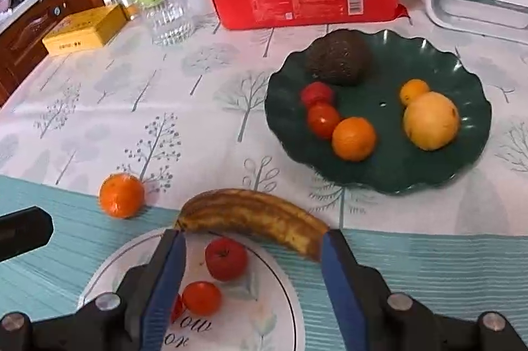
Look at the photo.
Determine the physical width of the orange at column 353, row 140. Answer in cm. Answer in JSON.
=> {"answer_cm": 4.0}
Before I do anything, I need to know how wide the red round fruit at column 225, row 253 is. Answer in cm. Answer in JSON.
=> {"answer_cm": 3.2}
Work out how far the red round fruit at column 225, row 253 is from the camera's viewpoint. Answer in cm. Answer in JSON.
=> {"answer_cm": 24.5}
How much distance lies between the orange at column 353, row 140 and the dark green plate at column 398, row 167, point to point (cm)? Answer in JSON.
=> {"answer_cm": 5.1}
